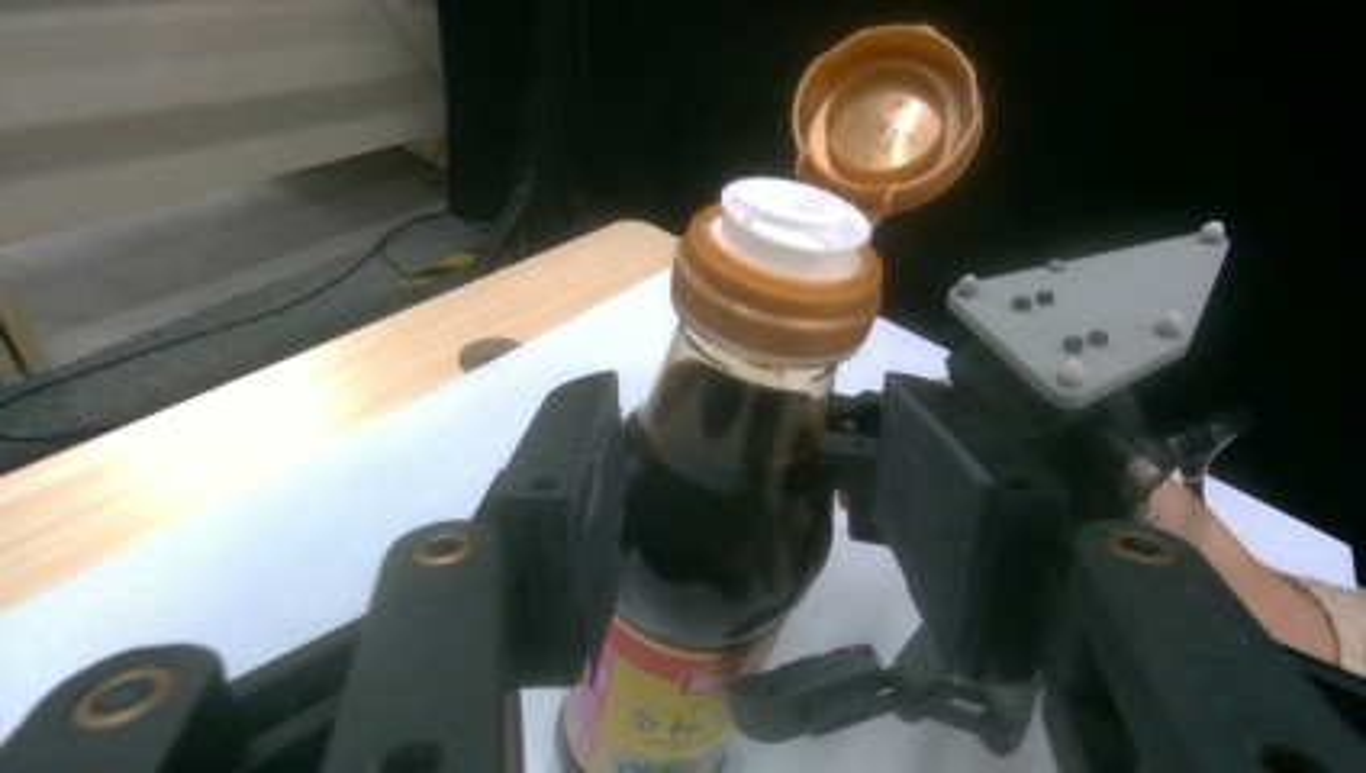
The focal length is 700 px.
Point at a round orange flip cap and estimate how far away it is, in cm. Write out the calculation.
Pixel: (890, 101)
Opposite edges: (794, 124), (981, 124)
Span in pixels = 981 - 794 = 187 px
Physical span ≈ 3.9 cm
Distance = focal length * physical span / span in pixels = 700 * 3.9 / 187 = 14.6 cm
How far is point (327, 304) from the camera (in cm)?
150.6
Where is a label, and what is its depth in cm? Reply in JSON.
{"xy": [645, 716], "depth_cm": 19.7}
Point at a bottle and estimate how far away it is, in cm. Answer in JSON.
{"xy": [774, 265], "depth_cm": 12.2}
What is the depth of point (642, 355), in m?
0.48
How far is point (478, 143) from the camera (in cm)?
150.3
